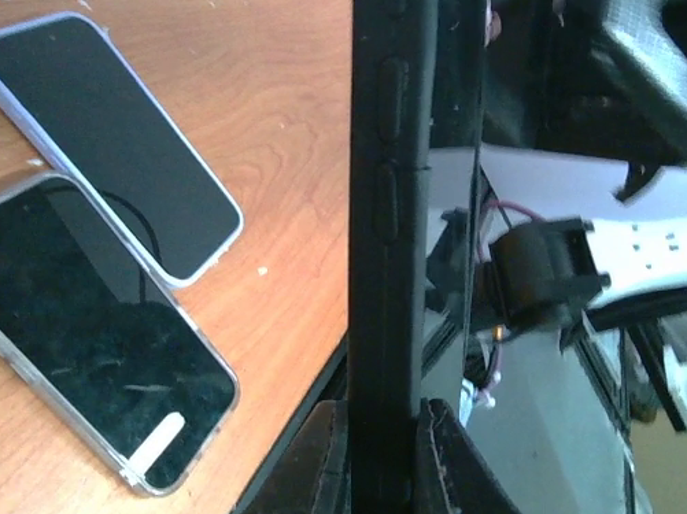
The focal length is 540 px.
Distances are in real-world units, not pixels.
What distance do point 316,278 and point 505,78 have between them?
0.823 ft

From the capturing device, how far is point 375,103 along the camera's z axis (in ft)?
0.234

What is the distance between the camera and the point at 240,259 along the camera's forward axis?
0.347m

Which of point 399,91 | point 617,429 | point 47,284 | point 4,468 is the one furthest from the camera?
point 617,429

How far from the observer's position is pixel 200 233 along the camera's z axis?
1.021ft

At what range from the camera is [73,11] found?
304 mm

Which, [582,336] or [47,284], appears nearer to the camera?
[47,284]

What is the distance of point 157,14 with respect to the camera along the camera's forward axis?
0.356 metres

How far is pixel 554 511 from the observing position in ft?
1.952

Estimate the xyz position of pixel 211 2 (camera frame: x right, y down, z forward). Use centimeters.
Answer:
(-10.0, -19.4, 40.4)

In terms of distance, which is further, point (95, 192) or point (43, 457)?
point (95, 192)

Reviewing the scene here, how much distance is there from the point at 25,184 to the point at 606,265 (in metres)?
0.388

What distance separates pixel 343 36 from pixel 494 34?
42.8 cm

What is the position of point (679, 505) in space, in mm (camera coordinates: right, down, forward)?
(1865, 1379, 2899)

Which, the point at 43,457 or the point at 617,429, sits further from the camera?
the point at 617,429

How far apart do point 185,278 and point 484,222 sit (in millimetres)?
485

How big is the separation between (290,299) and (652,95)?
0.286 meters

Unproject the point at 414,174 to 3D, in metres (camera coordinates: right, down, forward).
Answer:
(0.010, -0.011, 0.072)

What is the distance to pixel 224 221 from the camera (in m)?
0.328

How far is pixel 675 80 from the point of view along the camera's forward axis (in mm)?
111

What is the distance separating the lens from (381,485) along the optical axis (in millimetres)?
81

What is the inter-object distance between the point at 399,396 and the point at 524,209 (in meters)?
0.730

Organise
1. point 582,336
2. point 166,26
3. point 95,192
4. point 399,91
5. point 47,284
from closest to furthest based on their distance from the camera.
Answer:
point 399,91 < point 47,284 < point 95,192 < point 166,26 < point 582,336
